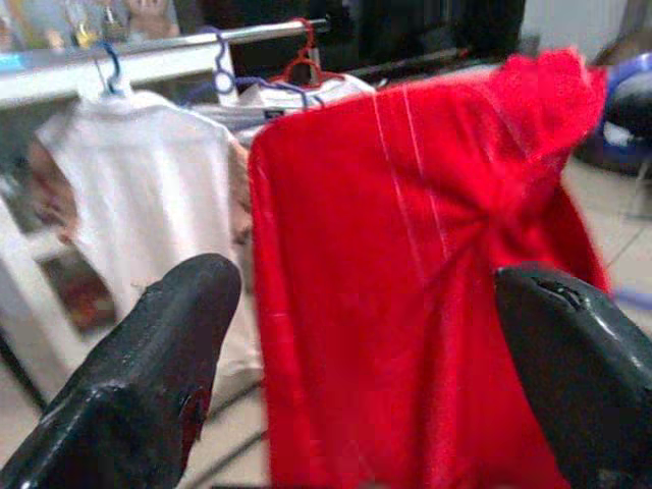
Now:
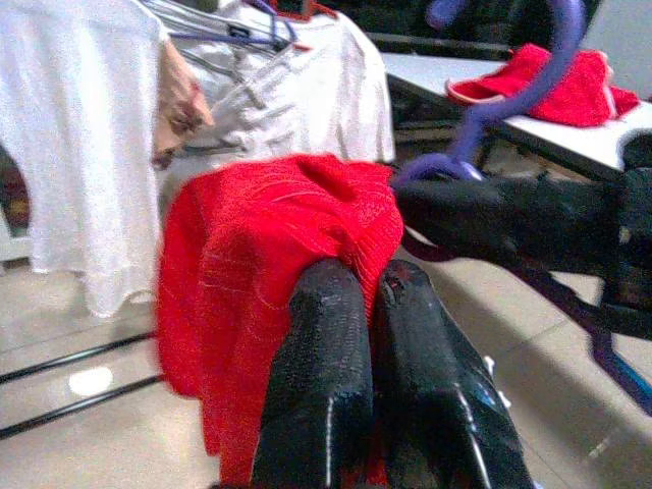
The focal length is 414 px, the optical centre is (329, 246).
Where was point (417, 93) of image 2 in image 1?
hidden
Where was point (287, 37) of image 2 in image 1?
[317, 106]
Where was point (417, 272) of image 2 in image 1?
on the gripper
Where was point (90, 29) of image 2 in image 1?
[165, 148]
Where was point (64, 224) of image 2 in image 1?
hidden
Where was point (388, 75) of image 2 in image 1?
hidden
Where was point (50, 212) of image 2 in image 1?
hidden
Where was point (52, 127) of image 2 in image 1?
[138, 237]
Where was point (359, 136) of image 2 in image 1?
hidden
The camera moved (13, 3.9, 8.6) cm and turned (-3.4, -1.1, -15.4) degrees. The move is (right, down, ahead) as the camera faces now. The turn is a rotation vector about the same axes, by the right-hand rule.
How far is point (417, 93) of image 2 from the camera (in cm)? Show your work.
Same point in image 1: hidden, so can't triangulate
Depth by eye ≈ 76.4 cm
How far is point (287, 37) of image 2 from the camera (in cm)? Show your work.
Same point in image 1: (317, 106)
Lens distortion: small
With the camera's turn undone = (317, 106) rotated by (3.4, 1.1, 15.4) degrees = (366, 81)
Shift in x = 366 - 287 = 79 px
Pixels from centre = 366 - 329 = 37 px
Depth = (focal length × move right - pixels from centre × move ahead) / shift = (414 × 13 - 37 × 8.6) / 79 = (5382 - 318.2) / 79 = 5063.8 / 79 = 64.1 cm
